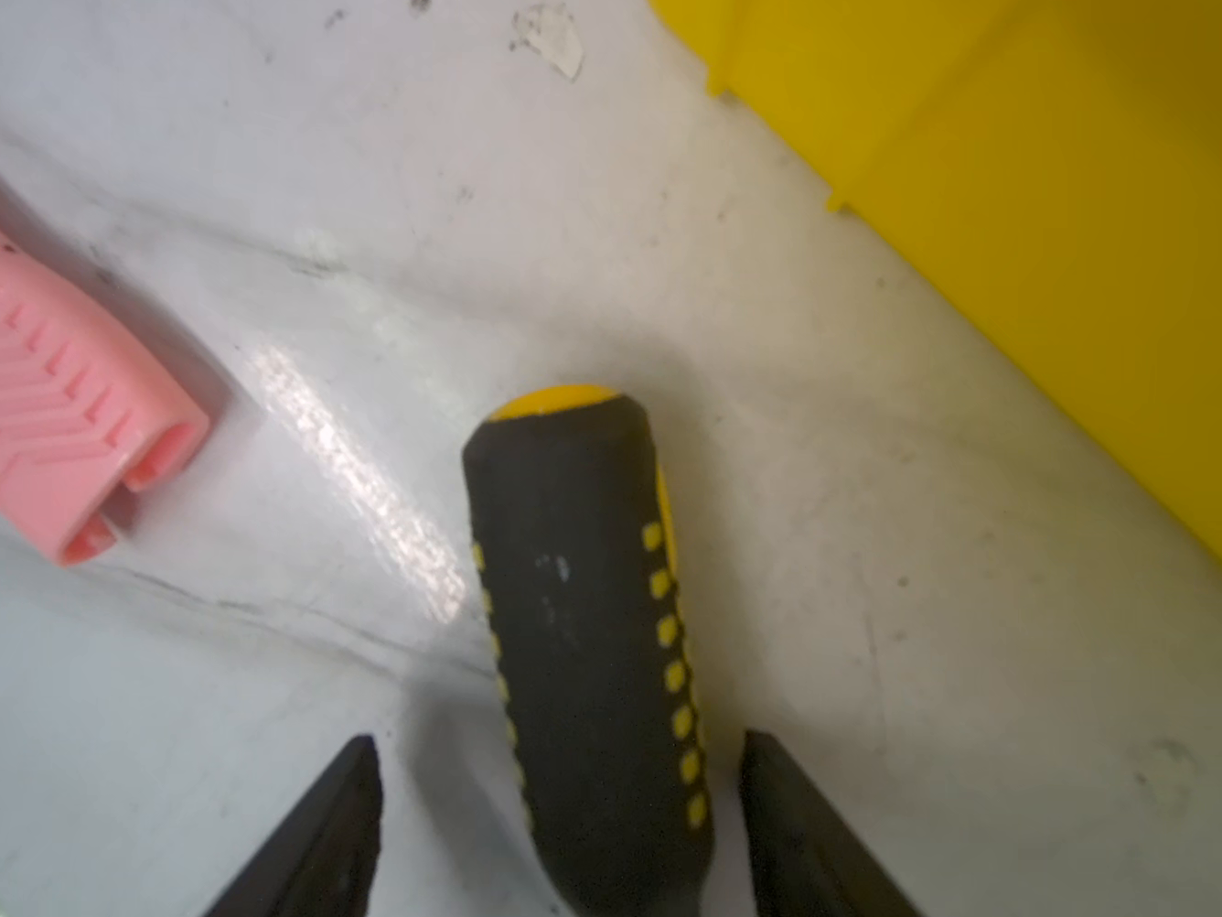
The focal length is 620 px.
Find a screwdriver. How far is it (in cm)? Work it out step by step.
Position in the image: (570, 510)
Edge pixels: (507, 718), (692, 685)
Size in pixels = √((692 - 507)² + (718 - 685)²) = 188 px
Real size ≈ 2.4 cm
Depth = focal length × real size / size in pixels = 620 × 2.4 / 188 = 7.9 cm
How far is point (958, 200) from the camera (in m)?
0.07
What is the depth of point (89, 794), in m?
0.11
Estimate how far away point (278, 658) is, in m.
0.10
